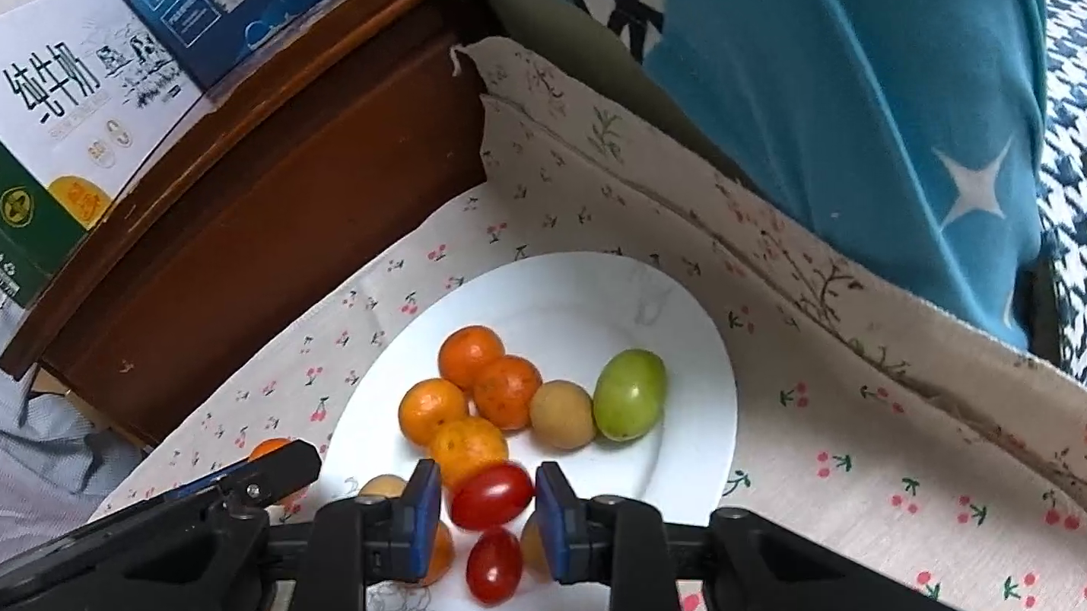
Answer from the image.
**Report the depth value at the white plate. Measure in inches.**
Estimated at 10.9 inches.

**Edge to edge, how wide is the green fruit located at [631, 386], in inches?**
My estimate is 1.1 inches.

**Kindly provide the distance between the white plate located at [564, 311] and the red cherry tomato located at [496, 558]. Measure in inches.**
I'd say 5.1 inches.

